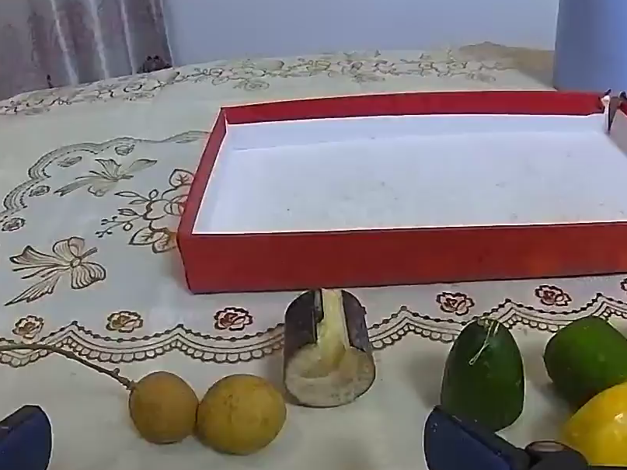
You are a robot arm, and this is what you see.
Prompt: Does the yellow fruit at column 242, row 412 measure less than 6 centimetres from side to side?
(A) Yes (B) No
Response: (A)

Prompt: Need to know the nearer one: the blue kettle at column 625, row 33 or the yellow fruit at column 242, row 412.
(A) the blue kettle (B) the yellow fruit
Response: (B)

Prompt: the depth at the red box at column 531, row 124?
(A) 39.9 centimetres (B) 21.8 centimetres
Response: (A)

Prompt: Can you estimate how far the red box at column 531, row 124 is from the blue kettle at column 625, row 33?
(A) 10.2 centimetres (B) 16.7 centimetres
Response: (B)

